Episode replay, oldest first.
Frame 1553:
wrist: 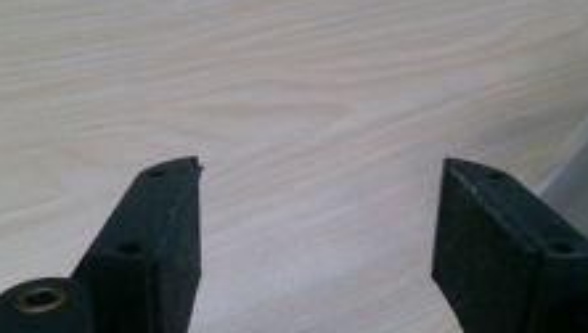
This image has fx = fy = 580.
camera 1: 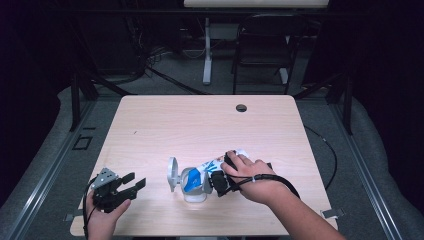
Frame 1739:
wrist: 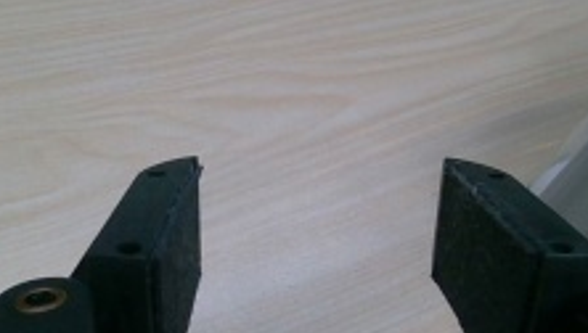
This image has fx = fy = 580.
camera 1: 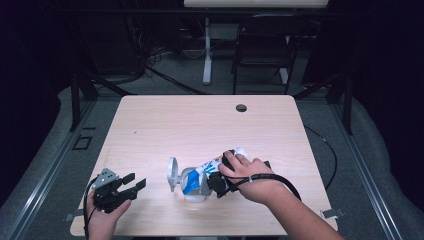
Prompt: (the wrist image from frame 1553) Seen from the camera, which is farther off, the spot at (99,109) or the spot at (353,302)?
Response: The spot at (99,109)

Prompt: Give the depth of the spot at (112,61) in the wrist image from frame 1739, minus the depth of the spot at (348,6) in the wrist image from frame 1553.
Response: -7.0 centimetres

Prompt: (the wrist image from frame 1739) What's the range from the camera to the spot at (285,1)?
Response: 30.3 centimetres

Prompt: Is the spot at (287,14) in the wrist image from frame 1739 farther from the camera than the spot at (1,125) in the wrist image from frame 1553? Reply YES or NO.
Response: YES

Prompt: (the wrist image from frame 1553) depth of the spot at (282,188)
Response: 22.5 centimetres

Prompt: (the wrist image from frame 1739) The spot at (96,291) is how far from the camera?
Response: 7.7 centimetres

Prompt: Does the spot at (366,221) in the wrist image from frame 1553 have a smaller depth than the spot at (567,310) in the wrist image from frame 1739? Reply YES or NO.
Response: NO

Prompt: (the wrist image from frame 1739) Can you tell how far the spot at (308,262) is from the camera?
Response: 20.0 centimetres

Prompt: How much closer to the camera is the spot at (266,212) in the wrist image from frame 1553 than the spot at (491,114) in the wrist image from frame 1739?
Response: 5.7 centimetres

